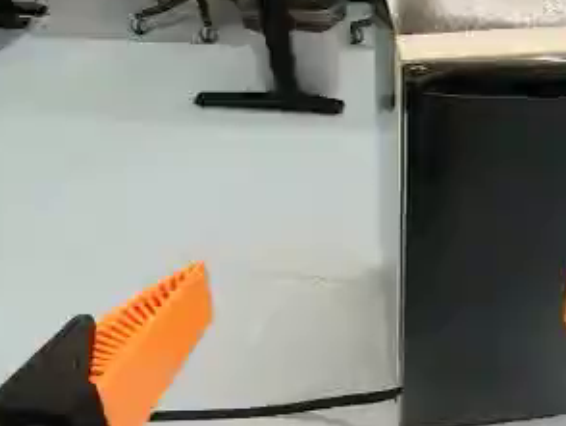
What distance is the spot at (260, 328) from the camera at?
114.7 centimeters
What distance is the spot at (210, 359) from the camera at?
112.2 centimeters
What distance is the spot at (139, 31) from the camera at?
241.3 centimeters
What distance is the spot at (305, 328) from the camera at?
112.1 centimeters
What distance is the spot at (426, 139) from the camera at?
40.5 centimeters
What distance is the spot at (461, 338) from the camera at?
65.6 centimeters
distance from the spot at (126, 103) to the spot at (305, 328)?
127.9 centimeters
What's the length of the vector from the spot at (260, 328) to the spot at (210, 359)?
12.2 centimeters
